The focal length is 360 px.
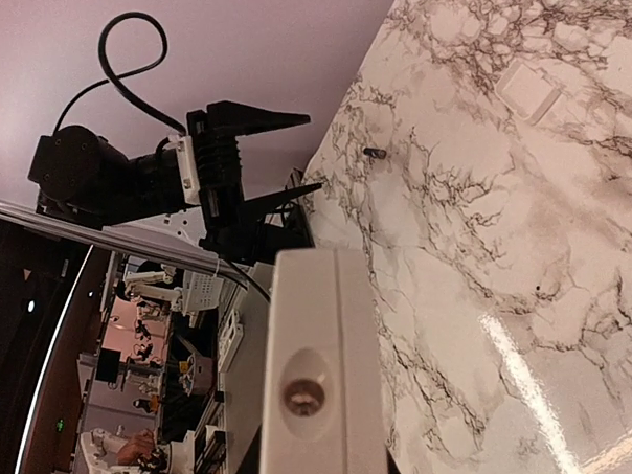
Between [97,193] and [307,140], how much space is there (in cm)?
50.2

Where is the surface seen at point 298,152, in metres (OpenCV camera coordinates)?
(-0.034, -0.167, 0.700)

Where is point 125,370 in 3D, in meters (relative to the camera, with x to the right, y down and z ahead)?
(-1.776, 1.253, 2.886)

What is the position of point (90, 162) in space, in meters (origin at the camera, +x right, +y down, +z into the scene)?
(-0.153, -0.051, 0.209)

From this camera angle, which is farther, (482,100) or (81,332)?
(81,332)

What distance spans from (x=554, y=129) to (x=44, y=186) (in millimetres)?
362

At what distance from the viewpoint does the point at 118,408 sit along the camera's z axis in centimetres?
296.1

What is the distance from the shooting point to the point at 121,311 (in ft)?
11.609

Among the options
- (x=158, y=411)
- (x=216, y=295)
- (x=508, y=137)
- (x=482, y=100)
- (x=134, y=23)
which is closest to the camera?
(x=508, y=137)

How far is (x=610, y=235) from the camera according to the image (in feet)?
0.519

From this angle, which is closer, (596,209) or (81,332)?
(596,209)

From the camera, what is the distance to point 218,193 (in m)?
0.284

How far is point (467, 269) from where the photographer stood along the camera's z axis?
0.260 m

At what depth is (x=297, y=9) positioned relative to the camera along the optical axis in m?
0.529

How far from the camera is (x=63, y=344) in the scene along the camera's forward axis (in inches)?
153.91

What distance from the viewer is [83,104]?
0.553 m

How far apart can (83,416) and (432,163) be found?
148.99 inches

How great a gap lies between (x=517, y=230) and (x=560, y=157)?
5.9cm

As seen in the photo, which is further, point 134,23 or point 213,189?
point 134,23

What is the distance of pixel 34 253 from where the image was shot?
0.770 meters

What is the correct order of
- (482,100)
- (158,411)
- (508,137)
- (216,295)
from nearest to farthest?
(508,137) < (482,100) < (216,295) < (158,411)

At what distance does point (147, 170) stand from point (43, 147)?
9.1 cm

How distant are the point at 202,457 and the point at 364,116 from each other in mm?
852
